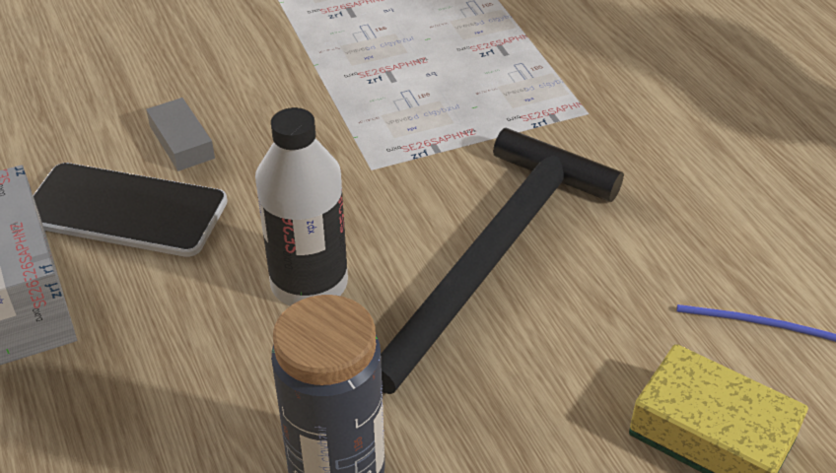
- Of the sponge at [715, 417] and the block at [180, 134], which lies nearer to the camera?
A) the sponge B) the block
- A
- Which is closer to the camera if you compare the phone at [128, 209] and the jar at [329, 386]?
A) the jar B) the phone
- A
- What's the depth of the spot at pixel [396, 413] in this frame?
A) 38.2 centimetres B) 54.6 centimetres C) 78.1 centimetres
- C
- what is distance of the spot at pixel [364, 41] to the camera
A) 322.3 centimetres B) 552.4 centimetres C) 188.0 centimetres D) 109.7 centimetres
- D
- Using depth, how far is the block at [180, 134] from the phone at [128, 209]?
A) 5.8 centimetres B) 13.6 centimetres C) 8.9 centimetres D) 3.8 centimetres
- C
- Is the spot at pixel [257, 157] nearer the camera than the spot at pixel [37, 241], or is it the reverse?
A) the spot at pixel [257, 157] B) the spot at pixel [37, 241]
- B
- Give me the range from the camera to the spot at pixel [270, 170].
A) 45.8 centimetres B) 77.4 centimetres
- B
